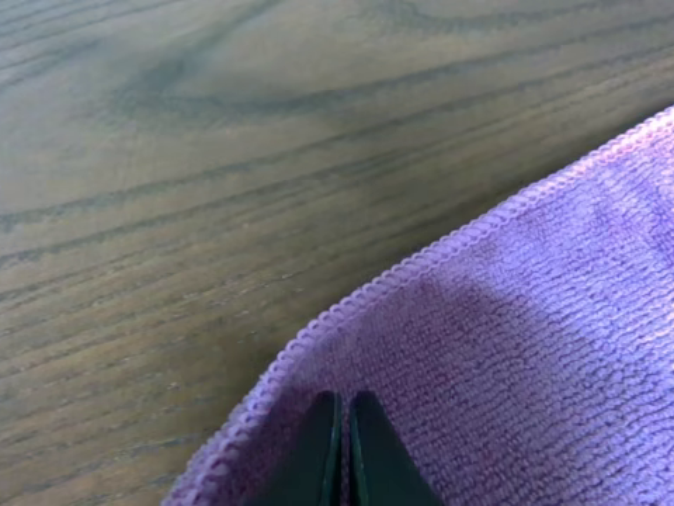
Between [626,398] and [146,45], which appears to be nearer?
[626,398]

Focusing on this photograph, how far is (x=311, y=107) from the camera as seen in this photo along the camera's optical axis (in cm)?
14.6

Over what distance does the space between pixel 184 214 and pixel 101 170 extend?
3.6 cm

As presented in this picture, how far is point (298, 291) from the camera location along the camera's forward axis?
0.120 meters

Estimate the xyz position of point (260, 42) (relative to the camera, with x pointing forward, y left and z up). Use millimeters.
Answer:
(161, 27, 74)

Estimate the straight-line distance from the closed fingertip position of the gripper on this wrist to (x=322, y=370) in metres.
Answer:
0.014

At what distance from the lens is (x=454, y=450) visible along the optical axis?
96mm

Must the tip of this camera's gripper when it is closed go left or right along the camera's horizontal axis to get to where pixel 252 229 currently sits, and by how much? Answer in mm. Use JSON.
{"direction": "left", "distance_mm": 24}

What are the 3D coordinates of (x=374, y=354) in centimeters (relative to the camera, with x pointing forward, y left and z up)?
(10.7, -0.9, -2.4)

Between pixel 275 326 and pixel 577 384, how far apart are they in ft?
0.233

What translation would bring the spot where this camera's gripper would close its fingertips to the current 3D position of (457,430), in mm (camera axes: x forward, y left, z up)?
(3, -26, -4)

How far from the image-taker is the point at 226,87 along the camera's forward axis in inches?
6.06

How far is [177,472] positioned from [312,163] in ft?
0.291

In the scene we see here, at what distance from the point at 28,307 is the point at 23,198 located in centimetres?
3.9

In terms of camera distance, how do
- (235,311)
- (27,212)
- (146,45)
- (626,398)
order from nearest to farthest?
(626,398) < (235,311) < (27,212) < (146,45)

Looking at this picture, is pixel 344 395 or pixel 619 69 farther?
pixel 619 69

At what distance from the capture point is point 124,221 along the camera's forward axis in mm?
137

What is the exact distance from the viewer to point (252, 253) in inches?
4.98

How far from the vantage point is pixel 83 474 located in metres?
0.108

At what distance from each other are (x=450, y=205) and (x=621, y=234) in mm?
42

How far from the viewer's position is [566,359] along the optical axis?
0.100 meters

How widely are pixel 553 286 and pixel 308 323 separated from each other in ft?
0.196

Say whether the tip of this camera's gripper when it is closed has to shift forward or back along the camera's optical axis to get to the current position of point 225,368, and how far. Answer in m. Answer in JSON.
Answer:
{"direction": "forward", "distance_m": 0.019}

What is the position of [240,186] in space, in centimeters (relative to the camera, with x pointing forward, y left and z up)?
(13.7, 2.9, 2.0)

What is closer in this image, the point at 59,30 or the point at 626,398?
the point at 626,398

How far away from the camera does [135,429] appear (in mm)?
111

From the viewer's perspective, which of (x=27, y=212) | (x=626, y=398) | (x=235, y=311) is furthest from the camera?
(x=27, y=212)
